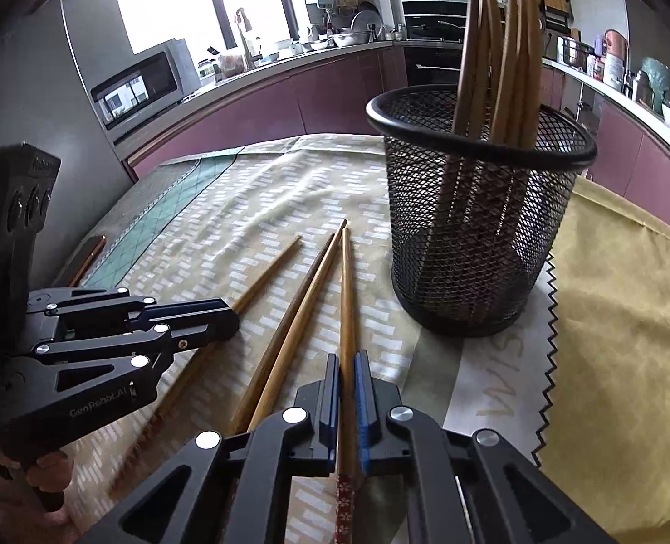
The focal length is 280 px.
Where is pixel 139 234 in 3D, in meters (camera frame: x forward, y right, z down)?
(0.275, -0.236, -0.050)

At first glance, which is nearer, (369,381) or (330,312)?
(369,381)

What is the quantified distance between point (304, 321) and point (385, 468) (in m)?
0.094

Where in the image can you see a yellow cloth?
(628, 342)

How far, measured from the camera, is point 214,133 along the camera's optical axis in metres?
0.717

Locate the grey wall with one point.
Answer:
[38, 70]

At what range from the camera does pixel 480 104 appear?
100 millimetres

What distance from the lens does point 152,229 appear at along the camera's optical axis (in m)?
0.272

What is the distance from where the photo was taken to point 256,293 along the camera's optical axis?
0.172m

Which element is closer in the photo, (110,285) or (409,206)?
(409,206)

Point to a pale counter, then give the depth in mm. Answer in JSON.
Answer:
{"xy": [297, 65], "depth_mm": 929}

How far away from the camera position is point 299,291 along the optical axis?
0.164 m

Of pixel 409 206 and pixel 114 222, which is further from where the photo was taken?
pixel 114 222

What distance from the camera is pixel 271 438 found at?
0.066m

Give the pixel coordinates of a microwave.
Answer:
[133, 90]

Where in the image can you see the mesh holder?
(474, 234)

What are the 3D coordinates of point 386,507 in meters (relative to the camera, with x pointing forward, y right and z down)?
(0.081, 0.020, 0.094)

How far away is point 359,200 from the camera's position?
0.704 ft

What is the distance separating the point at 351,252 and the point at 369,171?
10.6cm

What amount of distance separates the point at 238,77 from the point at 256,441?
1.002m

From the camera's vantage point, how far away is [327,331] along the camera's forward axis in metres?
0.144

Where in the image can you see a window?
[169, 12]

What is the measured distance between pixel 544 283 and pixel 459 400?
3.65 inches
